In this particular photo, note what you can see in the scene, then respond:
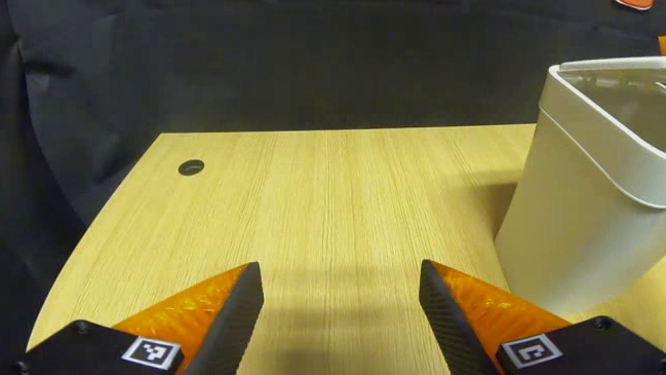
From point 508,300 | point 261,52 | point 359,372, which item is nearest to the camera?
point 508,300

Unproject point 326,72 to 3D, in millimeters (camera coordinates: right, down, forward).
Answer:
(-11, -229, 545)

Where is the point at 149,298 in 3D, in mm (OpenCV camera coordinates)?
(-236, 176, 362)

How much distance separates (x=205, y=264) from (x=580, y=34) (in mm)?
812

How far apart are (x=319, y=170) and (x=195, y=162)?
23.6 centimetres

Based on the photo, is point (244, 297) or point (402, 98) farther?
point (402, 98)

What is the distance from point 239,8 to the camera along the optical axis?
1.470ft

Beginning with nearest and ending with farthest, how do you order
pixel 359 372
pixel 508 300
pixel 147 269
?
1. pixel 508 300
2. pixel 359 372
3. pixel 147 269

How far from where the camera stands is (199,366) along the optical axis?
7.5 cm

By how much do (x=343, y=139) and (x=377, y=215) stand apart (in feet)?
0.705

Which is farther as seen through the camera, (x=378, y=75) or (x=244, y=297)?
(x=378, y=75)

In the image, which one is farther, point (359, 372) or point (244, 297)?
point (359, 372)

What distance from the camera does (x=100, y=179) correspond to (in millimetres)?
571

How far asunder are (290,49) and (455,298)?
519mm

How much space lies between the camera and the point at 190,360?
0.255ft

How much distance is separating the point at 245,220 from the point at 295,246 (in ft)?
0.298

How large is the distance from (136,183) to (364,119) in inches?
18.13

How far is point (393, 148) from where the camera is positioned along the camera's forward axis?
604 millimetres

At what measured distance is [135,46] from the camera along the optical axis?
48.0 cm

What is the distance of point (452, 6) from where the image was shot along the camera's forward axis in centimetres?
44.2

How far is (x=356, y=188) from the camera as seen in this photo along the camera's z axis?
52.9cm

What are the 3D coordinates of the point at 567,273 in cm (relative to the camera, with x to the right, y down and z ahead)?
(22.9, 11.1, 25.8)

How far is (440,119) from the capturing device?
2.061 feet
